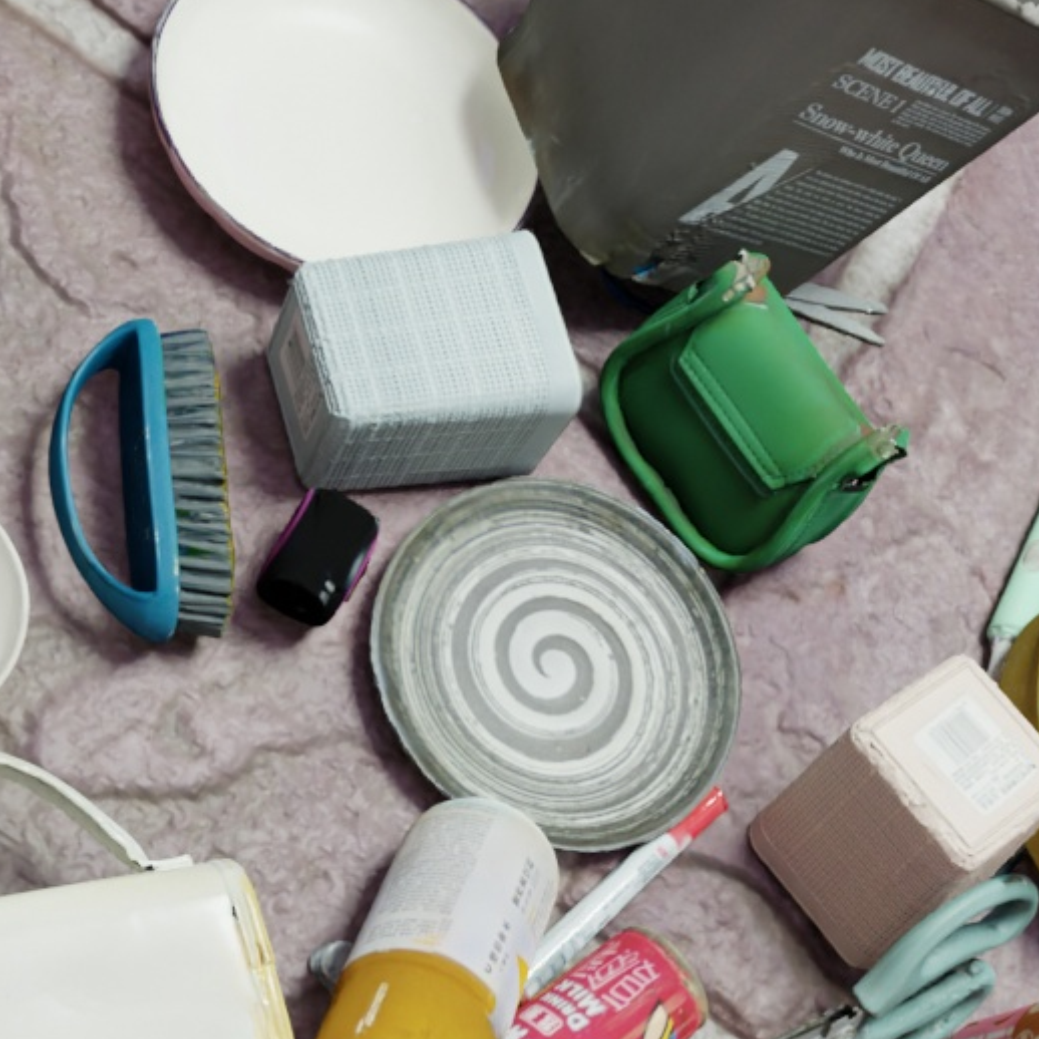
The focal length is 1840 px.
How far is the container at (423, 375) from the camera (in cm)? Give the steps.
Edges: (266, 360), (579, 362)
Real size ≈ 13.9 cm
Apparent size = √((579 − 266)² + (362 − 360)²) = 313 px
Depth = focal length × real size / apparent size = 1840 × 13.9 / 313 = 81.7 cm
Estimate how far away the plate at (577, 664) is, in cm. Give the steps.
Edges: (558, 479), (558, 849)
Real size ≈ 16.7 cm
Apparent size = 849 − 479 = 370 px
Depth = focal length × real size / apparent size = 1840 × 16.7 / 370 = 83.0 cm
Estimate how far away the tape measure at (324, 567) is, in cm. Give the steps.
Edges: (356, 501), (283, 615)
Real size ≈ 5.8 cm
Apparent size = √((356 − 283)² + (615 − 501)²) = 135 px
Depth = focal length × real size / apparent size = 1840 × 5.8 / 135 = 79.1 cm
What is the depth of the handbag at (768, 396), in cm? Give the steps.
Edges: (654, 311), (829, 534)
Real size ≈ 13.2 cm
Apparent size = √((829 − 654)² + (534 − 311)²) = 283 px
Depth = focal length × real size / apparent size = 1840 × 13.2 / 283 = 85.8 cm
